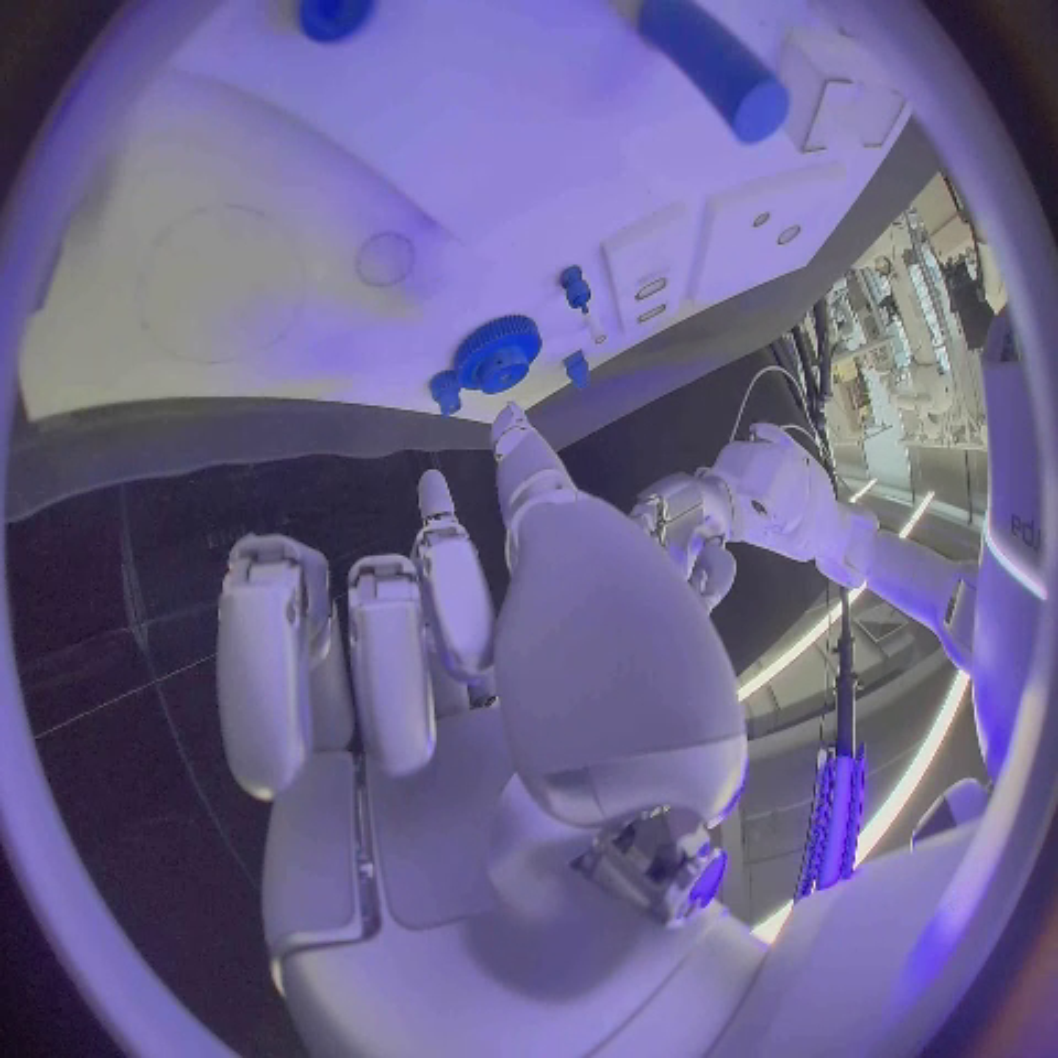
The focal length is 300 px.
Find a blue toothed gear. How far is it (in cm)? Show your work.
Position in the image: (501, 351)
Opposite edges: (456, 376), (539, 335)
Size in the image = √((539 − 456)² + (376 − 335)²) = 93 px
Actual size ≈ 5.7 cm
Depth = focal length × actual size ÷ size in the image = 300 × 5.7 ÷ 93 = 18.4 cm
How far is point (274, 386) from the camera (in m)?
0.114
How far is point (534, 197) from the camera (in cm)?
8.3
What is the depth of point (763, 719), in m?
2.286
